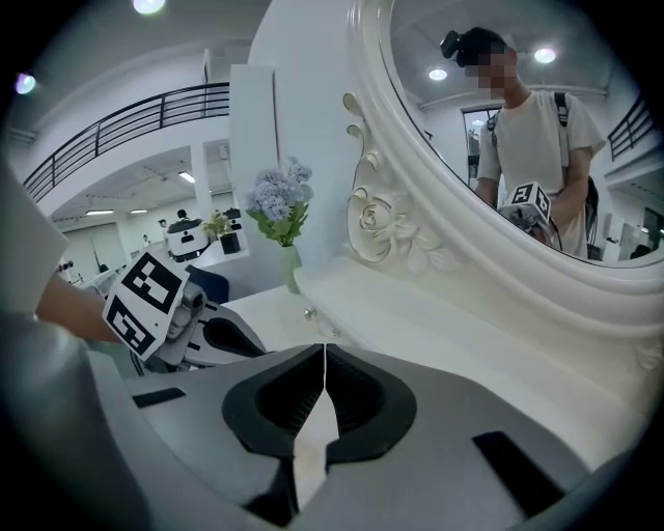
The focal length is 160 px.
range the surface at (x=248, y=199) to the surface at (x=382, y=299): 316 millimeters
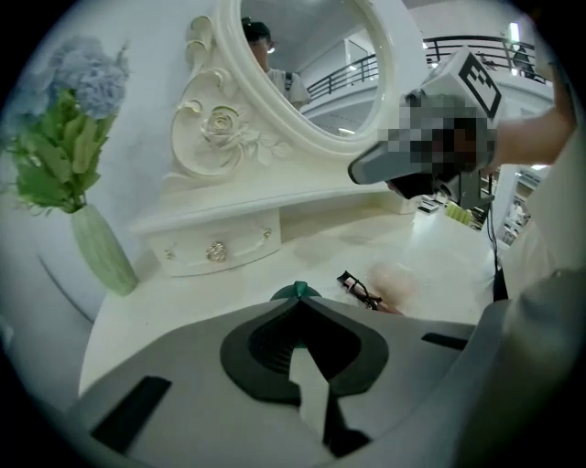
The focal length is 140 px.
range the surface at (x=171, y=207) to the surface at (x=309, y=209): 278 millimeters
